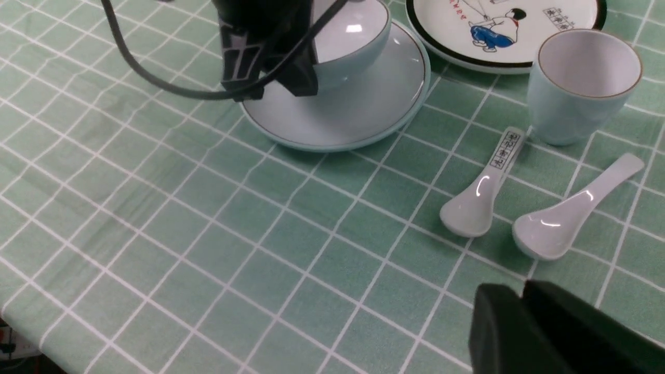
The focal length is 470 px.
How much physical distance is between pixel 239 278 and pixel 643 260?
1.000ft

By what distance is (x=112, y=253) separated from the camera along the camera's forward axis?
39.3 cm

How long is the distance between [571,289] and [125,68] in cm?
47.3

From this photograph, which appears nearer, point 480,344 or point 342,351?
point 480,344

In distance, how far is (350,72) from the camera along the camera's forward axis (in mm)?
408

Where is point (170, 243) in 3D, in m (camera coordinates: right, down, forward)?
(-0.143, 0.040, 0.392)

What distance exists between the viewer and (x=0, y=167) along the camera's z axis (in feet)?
1.481

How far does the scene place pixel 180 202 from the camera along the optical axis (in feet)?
1.353

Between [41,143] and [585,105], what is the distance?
0.483 meters

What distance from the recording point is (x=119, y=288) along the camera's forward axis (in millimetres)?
376

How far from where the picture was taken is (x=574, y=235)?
13.87 inches

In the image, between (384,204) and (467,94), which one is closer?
(384,204)

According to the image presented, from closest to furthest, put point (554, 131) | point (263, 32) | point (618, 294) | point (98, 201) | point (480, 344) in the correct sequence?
1. point (480, 344)
2. point (263, 32)
3. point (618, 294)
4. point (554, 131)
5. point (98, 201)

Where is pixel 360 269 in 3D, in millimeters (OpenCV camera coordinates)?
(14, 57, 366)

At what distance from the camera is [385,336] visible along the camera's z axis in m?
0.339

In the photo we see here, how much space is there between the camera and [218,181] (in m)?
0.420

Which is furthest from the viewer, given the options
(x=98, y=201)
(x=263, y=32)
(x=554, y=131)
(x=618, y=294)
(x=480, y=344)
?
(x=98, y=201)

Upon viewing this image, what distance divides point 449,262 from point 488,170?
86 millimetres

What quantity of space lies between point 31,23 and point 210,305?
0.438 meters

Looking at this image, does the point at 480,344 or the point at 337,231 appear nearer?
the point at 480,344

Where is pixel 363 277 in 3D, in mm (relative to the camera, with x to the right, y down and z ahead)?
(17, 63, 363)

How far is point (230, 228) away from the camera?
1.295ft

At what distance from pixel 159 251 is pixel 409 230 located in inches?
8.08
